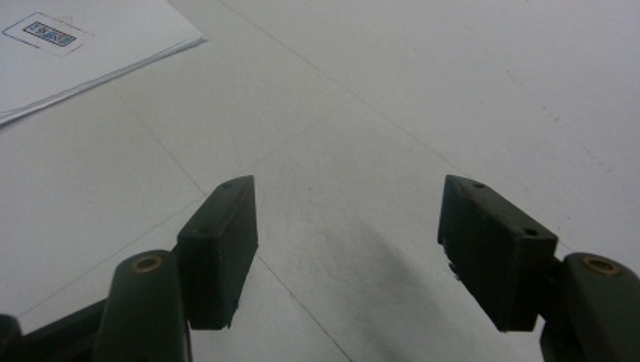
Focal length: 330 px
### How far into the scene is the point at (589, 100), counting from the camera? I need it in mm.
Estimated at 185 mm.

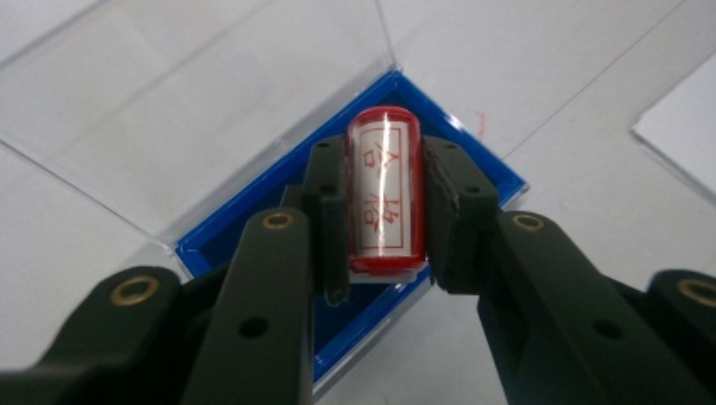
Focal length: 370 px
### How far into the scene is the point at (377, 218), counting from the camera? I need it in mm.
Estimated at 100 mm.

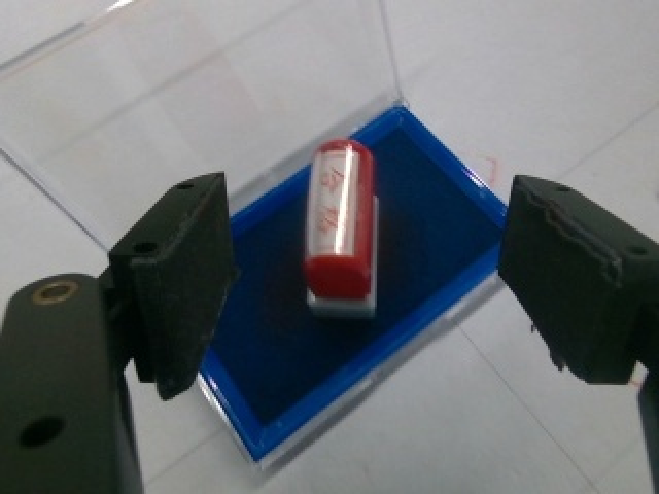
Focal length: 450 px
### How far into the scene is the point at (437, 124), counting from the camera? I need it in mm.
Estimated at 212 mm.

